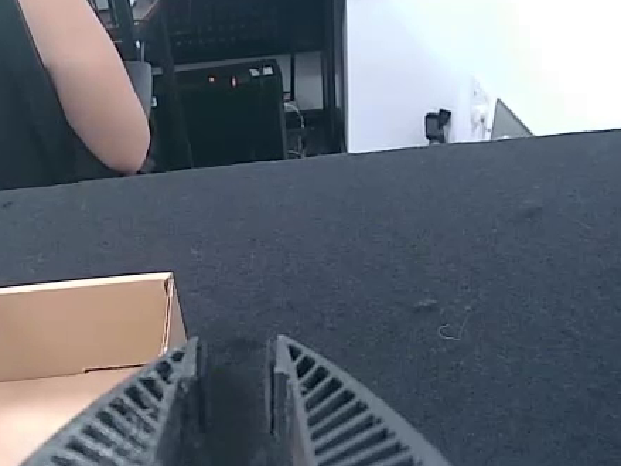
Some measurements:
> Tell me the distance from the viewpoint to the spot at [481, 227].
Roughly 33 centimetres.
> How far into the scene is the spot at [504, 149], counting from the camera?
Roughly 39 centimetres.
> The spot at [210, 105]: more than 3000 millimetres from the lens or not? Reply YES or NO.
NO.
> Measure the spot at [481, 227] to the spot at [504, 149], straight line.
Roughly 8 centimetres.
